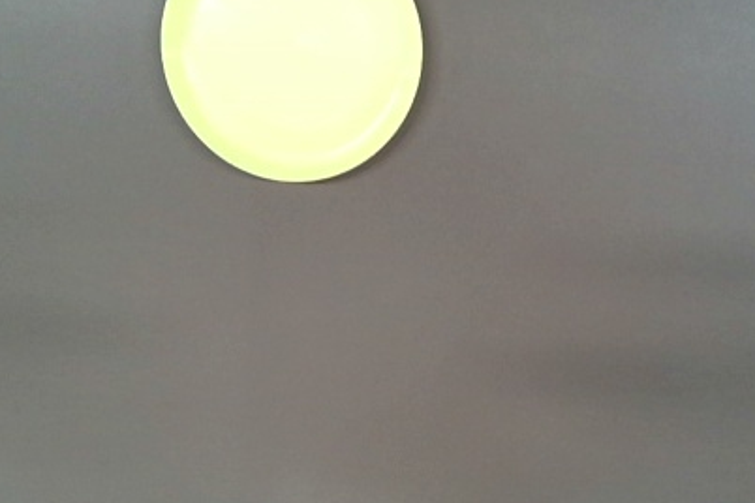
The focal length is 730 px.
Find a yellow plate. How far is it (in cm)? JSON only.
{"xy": [293, 44], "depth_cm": 52.5}
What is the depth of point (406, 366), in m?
0.60
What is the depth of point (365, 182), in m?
0.56
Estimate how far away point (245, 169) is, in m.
0.55
